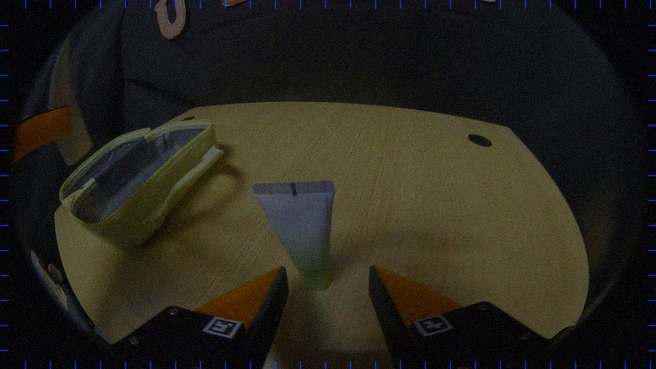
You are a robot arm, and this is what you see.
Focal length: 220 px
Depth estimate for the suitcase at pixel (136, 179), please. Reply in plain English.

Around 11.5 inches.

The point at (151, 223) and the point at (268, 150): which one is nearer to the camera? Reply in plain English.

Looks like the point at (151, 223).

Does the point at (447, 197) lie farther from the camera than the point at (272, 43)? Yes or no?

No

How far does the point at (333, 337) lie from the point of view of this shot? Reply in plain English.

5.2 inches, roughly.

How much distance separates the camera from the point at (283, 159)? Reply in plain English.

It's 13.7 inches away.

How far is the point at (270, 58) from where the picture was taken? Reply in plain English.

19.6 inches.

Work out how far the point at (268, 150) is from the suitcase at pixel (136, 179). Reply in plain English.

Straight line: 10.8 inches.

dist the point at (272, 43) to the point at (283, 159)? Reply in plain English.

15.9 inches

